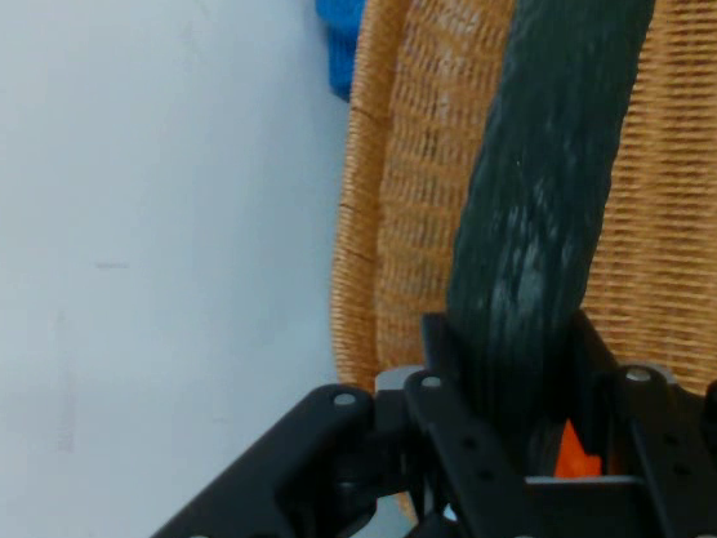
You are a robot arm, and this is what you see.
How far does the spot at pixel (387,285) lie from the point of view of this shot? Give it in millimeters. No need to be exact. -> approx. 378 mm
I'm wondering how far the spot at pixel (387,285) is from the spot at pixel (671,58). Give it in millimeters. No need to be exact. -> approx. 167 mm
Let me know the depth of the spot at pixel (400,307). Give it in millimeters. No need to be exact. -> approx. 378 mm
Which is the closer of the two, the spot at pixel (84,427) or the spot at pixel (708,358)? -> the spot at pixel (708,358)
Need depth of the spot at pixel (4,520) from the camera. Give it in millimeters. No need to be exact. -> approx. 373 mm
